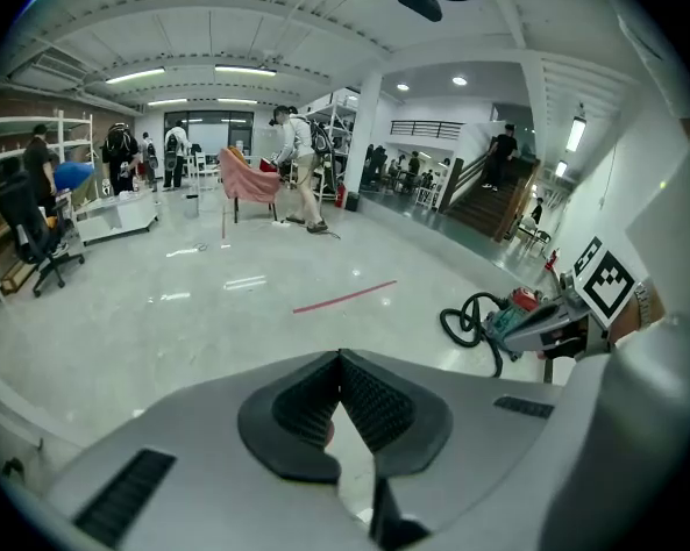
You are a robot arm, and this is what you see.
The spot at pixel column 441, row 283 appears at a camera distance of 5.4ft.
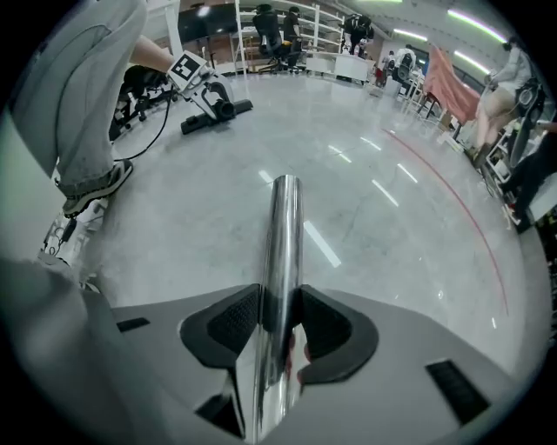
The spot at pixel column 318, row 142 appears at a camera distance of 0.9ft.
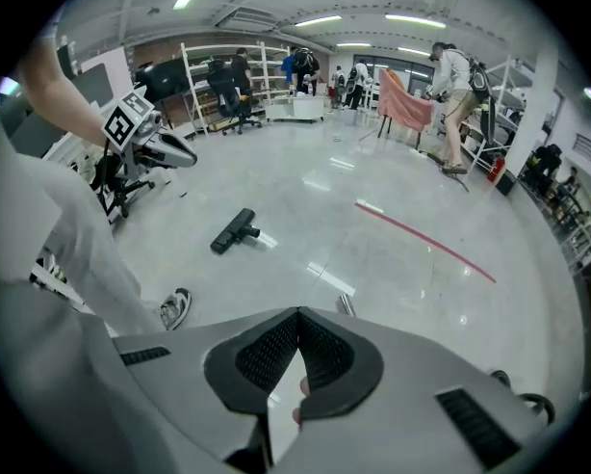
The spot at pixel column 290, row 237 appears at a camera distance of 2.0ft.
